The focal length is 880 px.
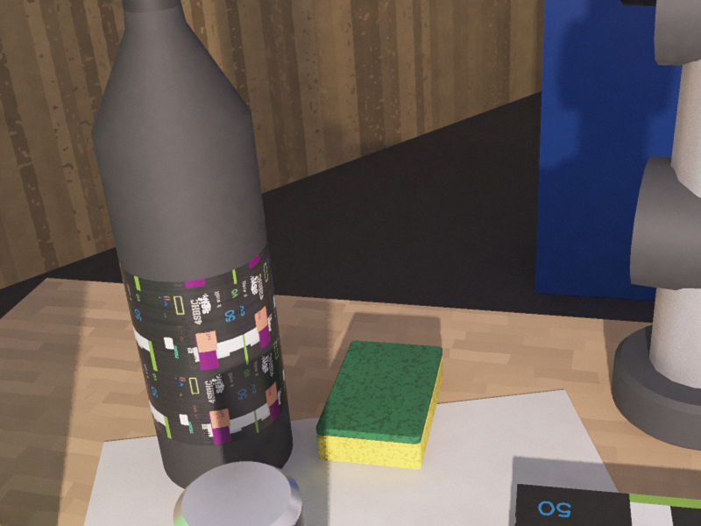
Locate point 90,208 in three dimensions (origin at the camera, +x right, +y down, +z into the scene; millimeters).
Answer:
(-845, -178, 2865)

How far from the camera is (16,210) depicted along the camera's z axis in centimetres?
270.9

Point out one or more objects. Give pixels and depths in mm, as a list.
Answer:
- sponge (381, 405): 584 mm
- bottle (192, 246): 477 mm

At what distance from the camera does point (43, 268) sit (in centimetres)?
282.9

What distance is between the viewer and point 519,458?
569mm

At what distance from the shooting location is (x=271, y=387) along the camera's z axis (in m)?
0.546

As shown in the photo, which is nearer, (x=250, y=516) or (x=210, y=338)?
(x=250, y=516)

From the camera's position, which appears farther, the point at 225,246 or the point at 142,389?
the point at 142,389

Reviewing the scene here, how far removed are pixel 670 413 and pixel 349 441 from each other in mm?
205

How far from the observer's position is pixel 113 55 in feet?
9.005

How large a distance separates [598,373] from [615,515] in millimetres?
166

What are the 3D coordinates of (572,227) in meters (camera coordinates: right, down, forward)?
(0.601, -0.096, 2.383)

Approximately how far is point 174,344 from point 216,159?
0.114 metres

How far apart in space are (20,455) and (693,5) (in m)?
0.510

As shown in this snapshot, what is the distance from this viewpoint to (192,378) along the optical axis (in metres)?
0.516

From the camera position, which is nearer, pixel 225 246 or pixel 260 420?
pixel 225 246

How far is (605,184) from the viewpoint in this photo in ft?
7.556

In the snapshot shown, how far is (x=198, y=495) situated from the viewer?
1.195ft
